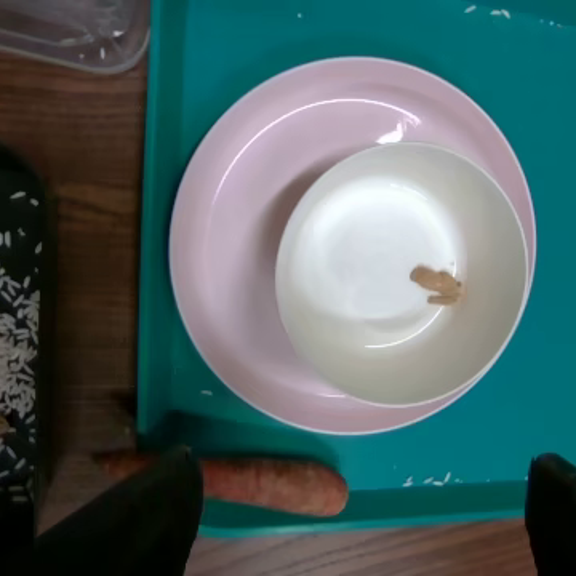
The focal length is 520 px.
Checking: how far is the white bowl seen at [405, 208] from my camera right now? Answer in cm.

27.2 cm

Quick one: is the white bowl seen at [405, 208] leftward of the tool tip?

no

